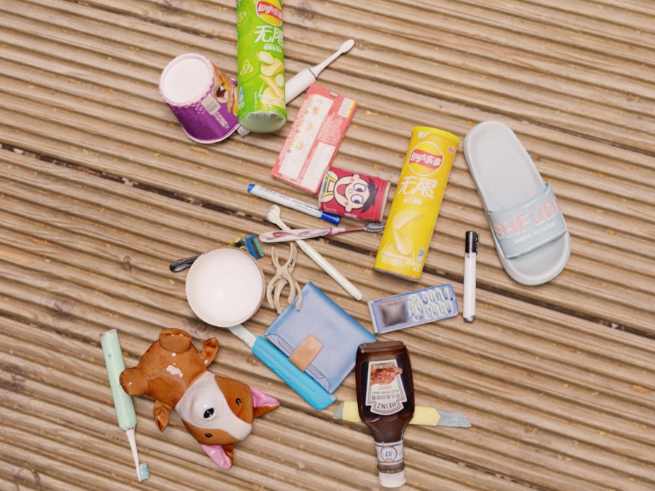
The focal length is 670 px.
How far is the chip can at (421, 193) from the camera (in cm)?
95.6
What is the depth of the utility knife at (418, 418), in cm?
95.4
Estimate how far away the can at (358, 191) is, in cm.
96.6
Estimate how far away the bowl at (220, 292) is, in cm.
97.1
